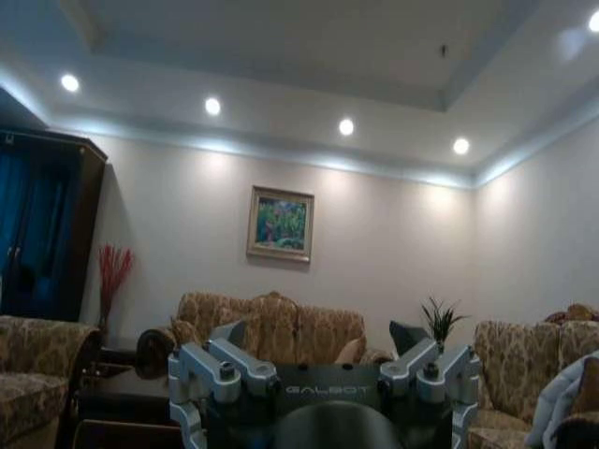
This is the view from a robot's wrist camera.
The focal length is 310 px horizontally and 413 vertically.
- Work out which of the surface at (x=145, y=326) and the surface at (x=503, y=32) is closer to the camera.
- The surface at (x=503, y=32).
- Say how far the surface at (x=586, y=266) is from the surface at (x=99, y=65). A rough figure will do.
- Approximately 4.7 metres.
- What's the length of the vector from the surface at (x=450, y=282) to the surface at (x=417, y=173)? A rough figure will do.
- Approximately 1.1 metres.
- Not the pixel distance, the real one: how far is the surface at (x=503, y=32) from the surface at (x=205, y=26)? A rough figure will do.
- Approximately 2.4 metres.
